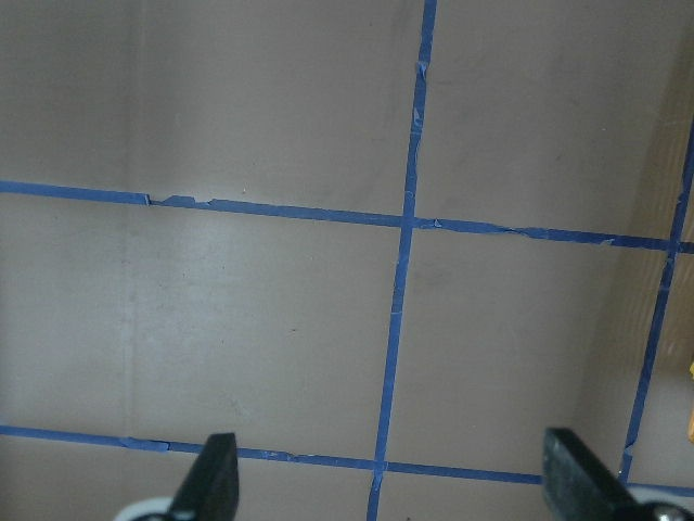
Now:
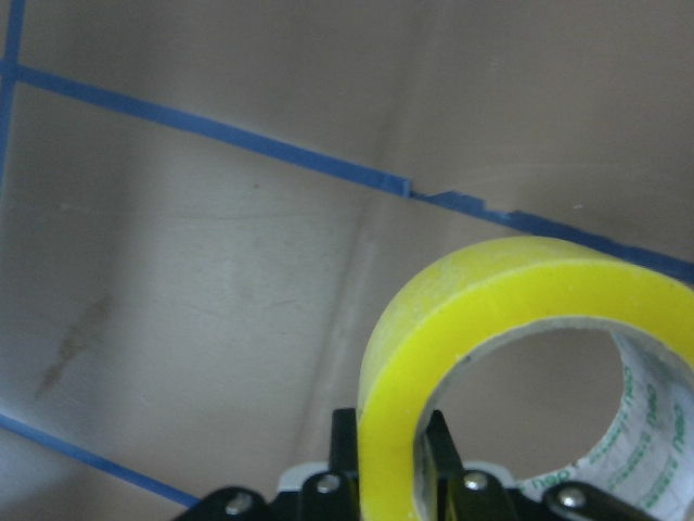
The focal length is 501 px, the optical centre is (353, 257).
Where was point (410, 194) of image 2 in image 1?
[150, 203]
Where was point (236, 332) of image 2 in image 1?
[67, 314]
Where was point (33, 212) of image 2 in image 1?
out of view
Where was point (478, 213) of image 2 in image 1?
[192, 205]
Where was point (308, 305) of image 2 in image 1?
[108, 285]
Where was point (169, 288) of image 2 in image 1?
[15, 296]
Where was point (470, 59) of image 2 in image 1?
[161, 117]
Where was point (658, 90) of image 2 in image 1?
[267, 117]
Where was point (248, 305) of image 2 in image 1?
[70, 294]
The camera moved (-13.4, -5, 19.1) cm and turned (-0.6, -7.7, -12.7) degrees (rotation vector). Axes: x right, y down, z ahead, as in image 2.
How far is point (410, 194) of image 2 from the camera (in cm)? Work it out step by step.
In image 1: (150, 203)
Lens distortion: small
With the camera's turn undone = (150, 203) rotated by (0.6, 7.7, 12.7) degrees = (240, 166)
Parallax in x = 240 - 410 = -170 px
Pixels from centre = 240 - 353 = -113 px
Depth = (focal length * move right - pixels from centre * move ahead) / parallax = (501 * (-13.4) - (-113) * 19.1) / (-170) = (-6713.4 - (-2158.3)) / (-170) = -4555.1 / (-170) = 26.8 cm
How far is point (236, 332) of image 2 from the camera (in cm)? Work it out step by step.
In image 1: (67, 314)
Lens distortion: small
With the camera's turn undone = (67, 314) rotated by (0.6, 7.7, 12.7) degrees = (146, 252)
Parallax in x = 146 - 236 = -90 px
Pixels from centre = 146 - 353 = -207 px
Depth = (focal length * move right - pixels from centre * move ahead) / parallax = (501 * (-13.4) - (-207) * 19.1) / (-90) = (-6713.4 - (-3953.7)) / (-90) = -2759.7 / (-90) = 30.7 cm
